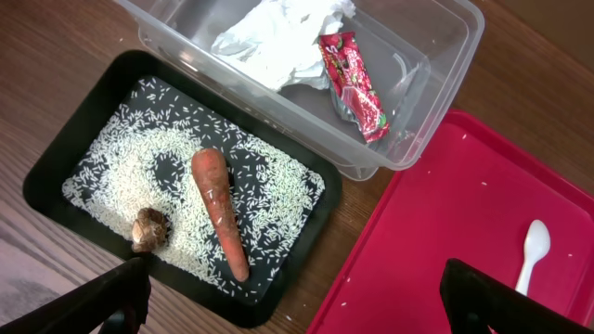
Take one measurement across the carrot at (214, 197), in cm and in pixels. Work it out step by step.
Real span ≈ 13.0 cm
Edges: (204, 150), (231, 270)
Apparent span = √((231 − 204)² + (270 − 150)²) = 123 px
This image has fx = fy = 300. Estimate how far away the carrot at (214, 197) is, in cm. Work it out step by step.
Distance from the camera = focal length × real span / apparent span = 300 × 13.0 / 123 = 31.7 cm
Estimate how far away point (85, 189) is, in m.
0.321
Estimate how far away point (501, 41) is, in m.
0.409
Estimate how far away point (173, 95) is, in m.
0.342
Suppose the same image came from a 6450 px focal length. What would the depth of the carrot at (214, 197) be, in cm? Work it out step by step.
Distance from the camera = focal length × real span / apparent span = 6450 × 13.0 / 123 = 681.7 cm
